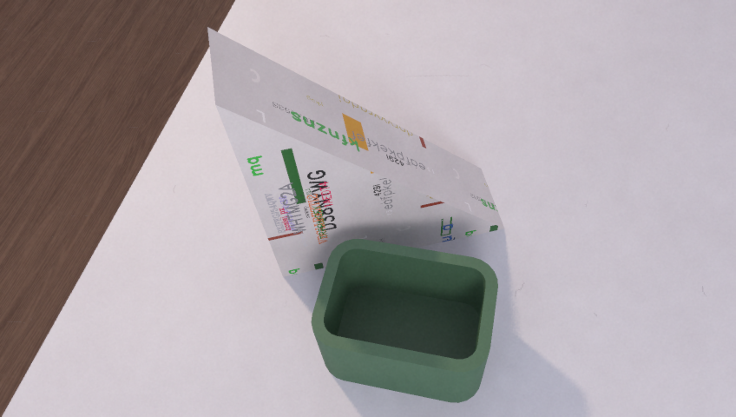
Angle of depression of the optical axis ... 57°
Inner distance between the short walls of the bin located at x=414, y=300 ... 7.5 centimeters
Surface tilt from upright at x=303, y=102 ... 42°
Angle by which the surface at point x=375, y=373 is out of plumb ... 0°
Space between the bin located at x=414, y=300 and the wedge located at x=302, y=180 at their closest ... 1.4 centimeters
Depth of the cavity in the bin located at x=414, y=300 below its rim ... 4.3 centimeters
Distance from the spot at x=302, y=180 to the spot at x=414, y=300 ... 10.2 centimeters
